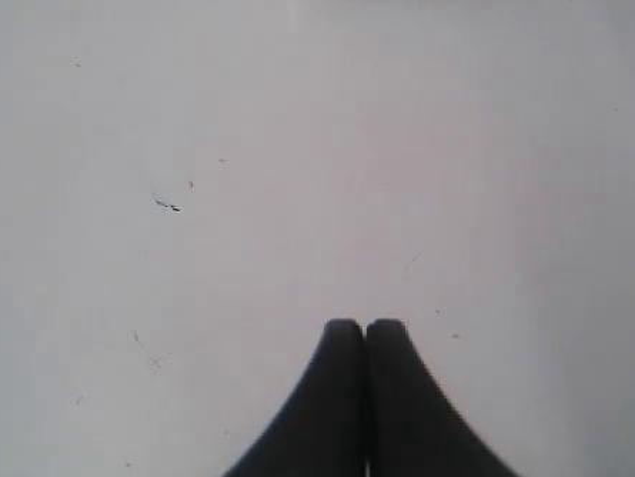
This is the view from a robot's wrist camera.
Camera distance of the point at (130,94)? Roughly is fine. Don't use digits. three hundred ninety-nine millimetres
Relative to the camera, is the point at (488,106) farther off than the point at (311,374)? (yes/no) yes
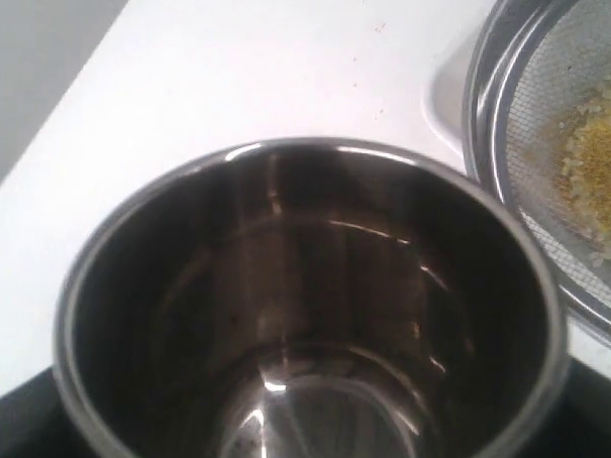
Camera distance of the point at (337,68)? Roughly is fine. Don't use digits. three hundred twelve millimetres
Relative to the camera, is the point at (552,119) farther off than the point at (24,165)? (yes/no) no
